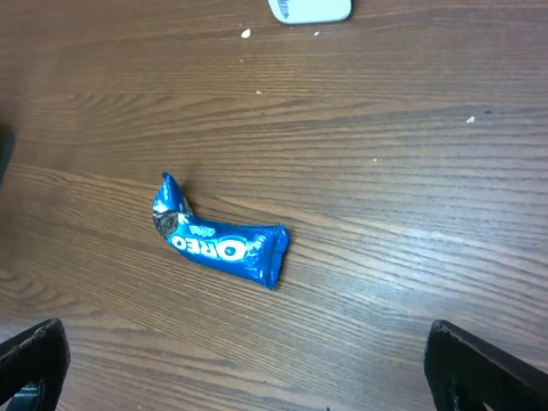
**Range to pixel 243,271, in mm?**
The depth is 359 mm.

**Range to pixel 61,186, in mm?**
The depth is 510 mm.

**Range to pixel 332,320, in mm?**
The depth is 344 mm.

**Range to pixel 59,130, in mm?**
The depth is 538 mm.

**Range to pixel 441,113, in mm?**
The depth is 352 mm.

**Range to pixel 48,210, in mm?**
The depth is 509 mm.

